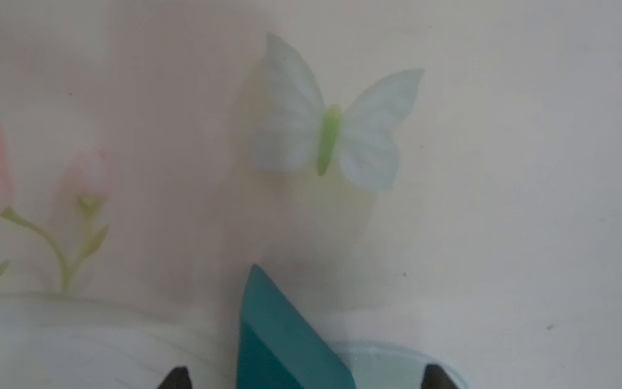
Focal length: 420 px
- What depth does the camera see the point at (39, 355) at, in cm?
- Roughly 11.7 cm
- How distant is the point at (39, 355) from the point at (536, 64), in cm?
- Roughly 15.3 cm
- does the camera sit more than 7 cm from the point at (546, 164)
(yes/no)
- Yes
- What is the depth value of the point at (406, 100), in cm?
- Roughly 11.0 cm
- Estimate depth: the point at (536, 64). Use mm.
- Roughly 111 mm
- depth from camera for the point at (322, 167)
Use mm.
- Roughly 112 mm
